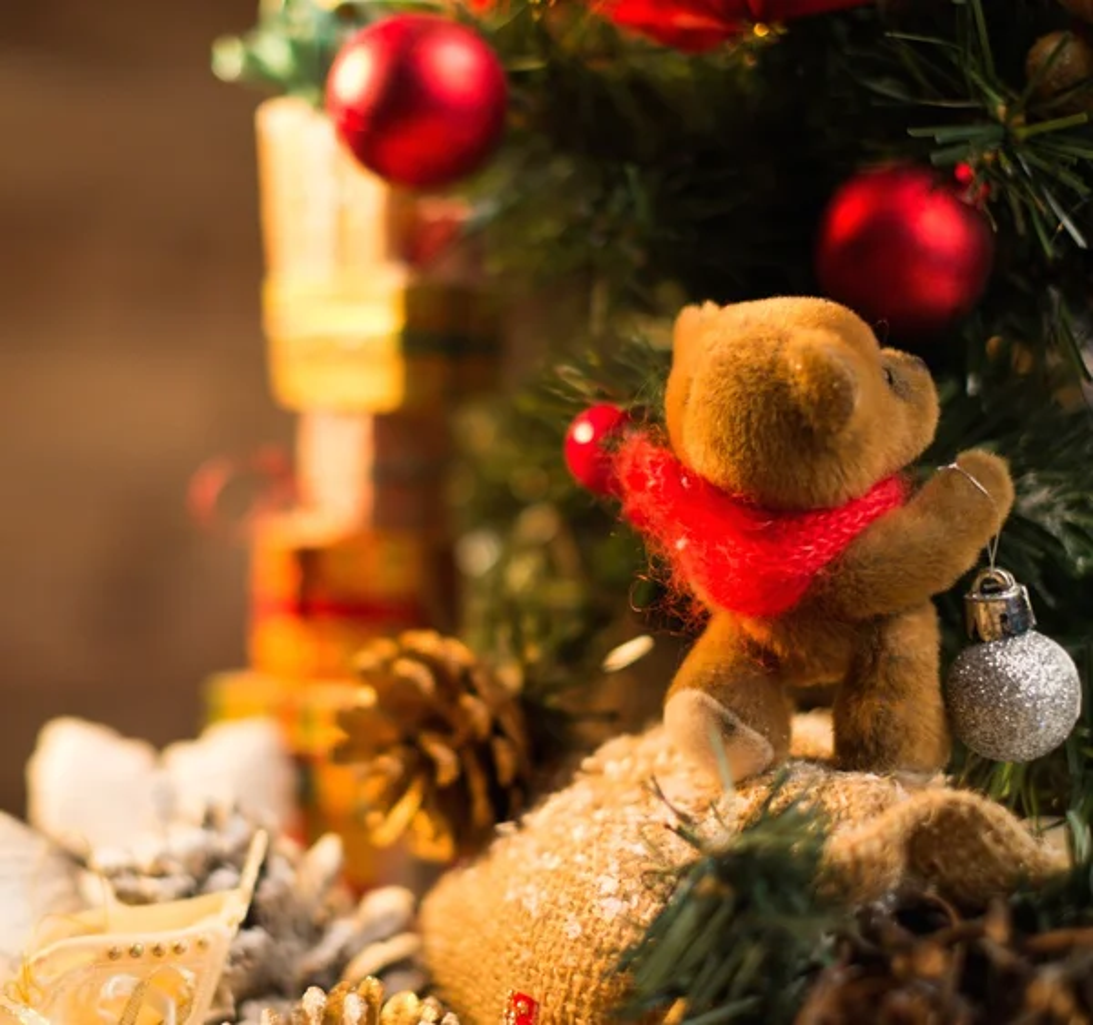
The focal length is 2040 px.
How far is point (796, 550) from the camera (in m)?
0.41
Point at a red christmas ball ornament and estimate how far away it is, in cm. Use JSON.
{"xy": [418, 99], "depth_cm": 51.7}
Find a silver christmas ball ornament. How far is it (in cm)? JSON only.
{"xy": [1010, 678], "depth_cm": 41.9}
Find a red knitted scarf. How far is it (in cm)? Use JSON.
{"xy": [735, 530], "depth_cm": 41.5}
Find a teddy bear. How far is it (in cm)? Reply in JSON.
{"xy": [807, 534], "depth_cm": 41.1}
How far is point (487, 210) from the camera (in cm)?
61.0
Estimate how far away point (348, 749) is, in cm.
51.6
